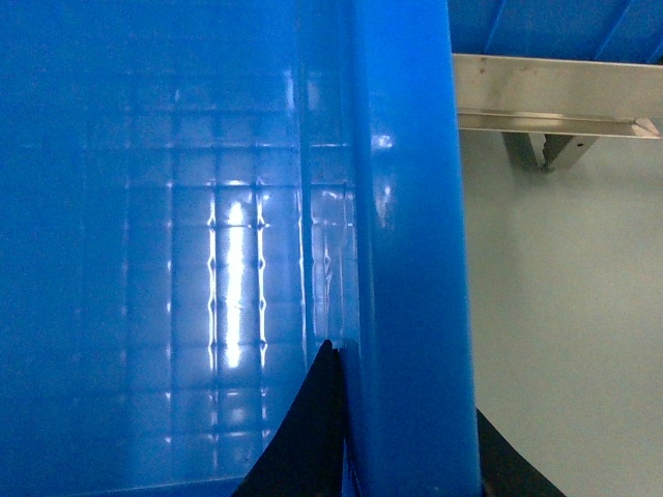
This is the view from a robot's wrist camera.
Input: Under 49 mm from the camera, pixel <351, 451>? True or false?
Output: false
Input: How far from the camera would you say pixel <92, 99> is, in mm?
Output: 221 mm
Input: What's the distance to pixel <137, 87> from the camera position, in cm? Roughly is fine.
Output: 23 cm
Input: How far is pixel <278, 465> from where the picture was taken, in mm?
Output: 61 mm
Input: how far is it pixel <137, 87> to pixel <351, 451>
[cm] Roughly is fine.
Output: 23 cm
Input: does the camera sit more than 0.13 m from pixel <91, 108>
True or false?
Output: true
